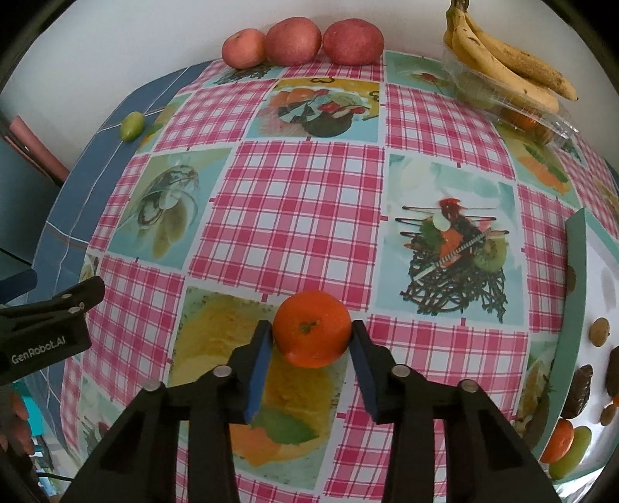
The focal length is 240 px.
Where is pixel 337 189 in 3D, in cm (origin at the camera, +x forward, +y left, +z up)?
(15.5, -1.9, 5.2)

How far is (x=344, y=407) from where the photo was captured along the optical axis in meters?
0.11

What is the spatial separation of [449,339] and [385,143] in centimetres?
14.7

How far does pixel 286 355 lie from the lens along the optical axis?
106 millimetres

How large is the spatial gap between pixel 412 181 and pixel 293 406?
16.4 centimetres

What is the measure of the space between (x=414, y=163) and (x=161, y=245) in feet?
0.67

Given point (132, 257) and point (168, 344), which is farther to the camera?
point (132, 257)

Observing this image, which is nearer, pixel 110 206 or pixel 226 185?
pixel 226 185

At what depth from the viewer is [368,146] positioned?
162 mm

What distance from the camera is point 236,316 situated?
13.8 cm

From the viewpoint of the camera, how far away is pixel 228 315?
139mm

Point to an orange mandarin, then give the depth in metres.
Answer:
(312,329), 0.101 metres

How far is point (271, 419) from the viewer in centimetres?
11.6

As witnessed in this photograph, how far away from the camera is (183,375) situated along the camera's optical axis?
129 millimetres

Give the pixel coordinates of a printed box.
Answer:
(588, 310)

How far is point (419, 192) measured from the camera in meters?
0.15

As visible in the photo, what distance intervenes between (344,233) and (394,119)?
122 millimetres

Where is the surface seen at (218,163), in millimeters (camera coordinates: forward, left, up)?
(179, 76, 87)

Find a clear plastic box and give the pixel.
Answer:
(542, 120)

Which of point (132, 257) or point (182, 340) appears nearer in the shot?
point (182, 340)
